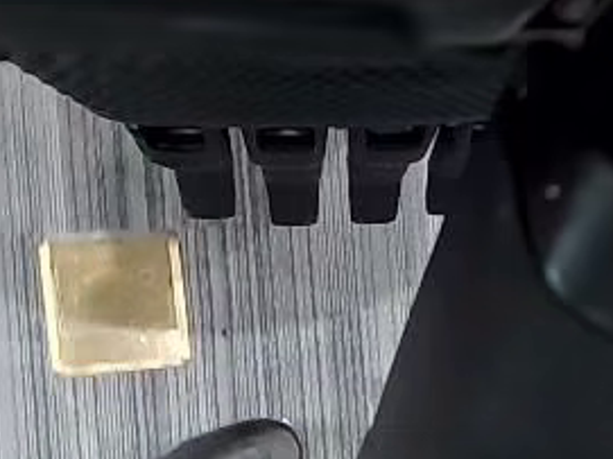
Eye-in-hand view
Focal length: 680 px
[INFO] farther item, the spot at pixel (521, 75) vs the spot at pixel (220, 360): spot at pixel (220, 360)
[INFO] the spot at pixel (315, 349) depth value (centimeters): 60
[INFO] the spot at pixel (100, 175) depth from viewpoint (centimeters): 62
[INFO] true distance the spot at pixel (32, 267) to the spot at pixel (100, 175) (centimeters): 10
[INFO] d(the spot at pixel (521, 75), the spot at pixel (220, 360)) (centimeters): 55
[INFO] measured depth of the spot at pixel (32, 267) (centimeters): 60
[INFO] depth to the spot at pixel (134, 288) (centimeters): 60
